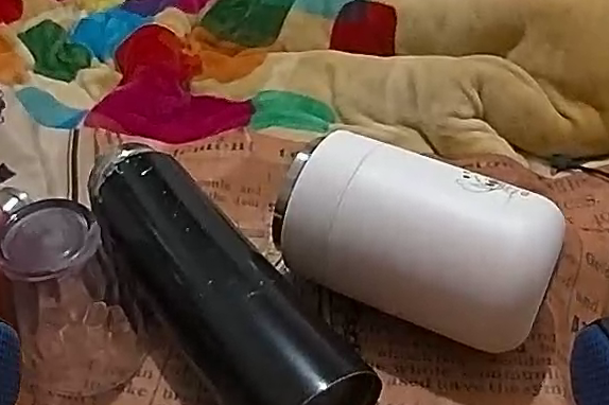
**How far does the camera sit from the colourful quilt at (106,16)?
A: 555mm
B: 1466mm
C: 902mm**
C

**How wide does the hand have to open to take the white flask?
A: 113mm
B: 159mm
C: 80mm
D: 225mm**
C

